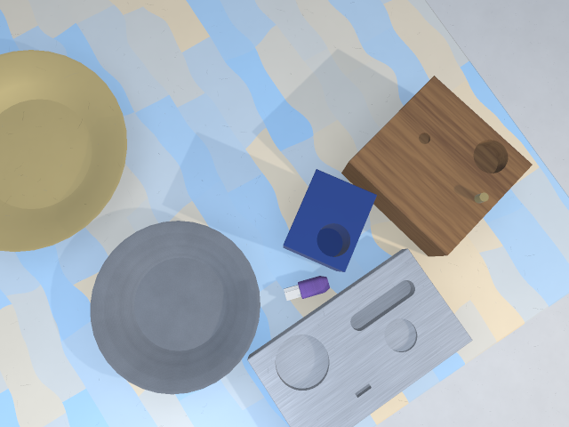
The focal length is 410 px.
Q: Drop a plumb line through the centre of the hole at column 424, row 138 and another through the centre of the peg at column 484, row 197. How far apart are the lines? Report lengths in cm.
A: 7
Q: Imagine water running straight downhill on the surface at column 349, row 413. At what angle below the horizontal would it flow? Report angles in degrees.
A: 0
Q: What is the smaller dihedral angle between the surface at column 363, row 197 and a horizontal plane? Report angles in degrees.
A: 0
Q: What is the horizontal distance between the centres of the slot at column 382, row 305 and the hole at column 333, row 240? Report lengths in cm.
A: 8
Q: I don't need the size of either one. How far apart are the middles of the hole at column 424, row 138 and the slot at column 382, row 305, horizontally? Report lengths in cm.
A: 16
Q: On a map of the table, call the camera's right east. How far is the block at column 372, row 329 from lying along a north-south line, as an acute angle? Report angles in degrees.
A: 54
